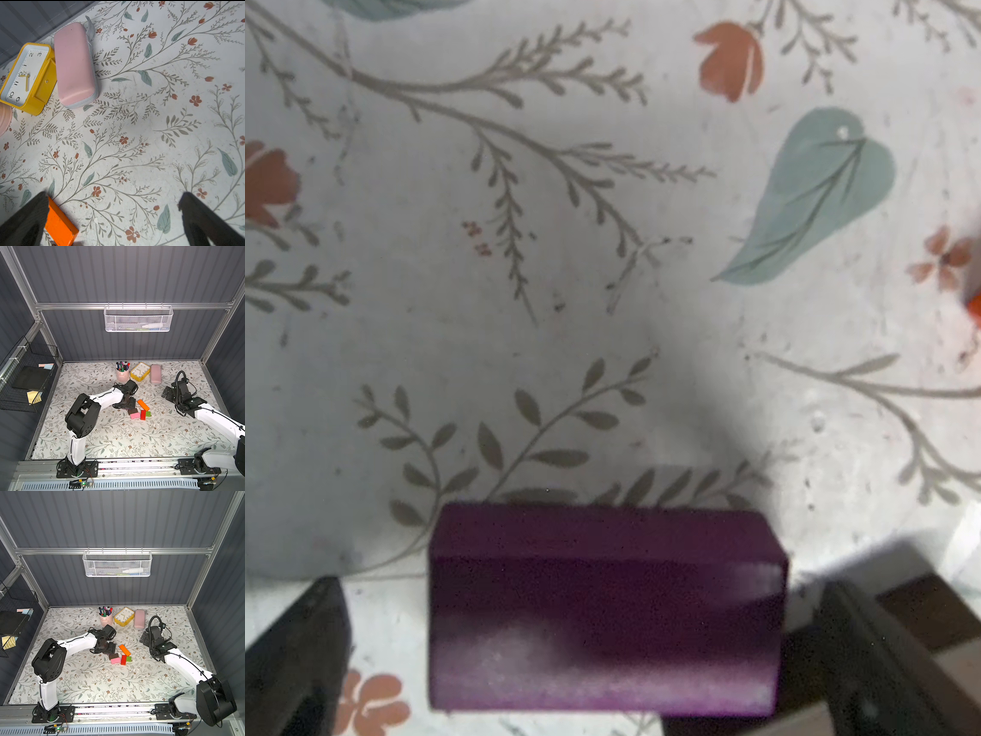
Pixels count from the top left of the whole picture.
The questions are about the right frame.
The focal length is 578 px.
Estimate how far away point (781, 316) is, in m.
0.101
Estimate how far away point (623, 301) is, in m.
0.099
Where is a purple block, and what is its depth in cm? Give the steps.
Location: (602, 613)
Endpoints: (429, 606), (784, 613)
Size in pixels = sqrt((784 - 429)^2 + (613 - 606)^2) = 355 px
Physical size: about 5.8 cm
Depth = focal length * physical size / size in pixels = 578 * 5.8 / 355 = 9.4 cm
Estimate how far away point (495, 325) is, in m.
0.099
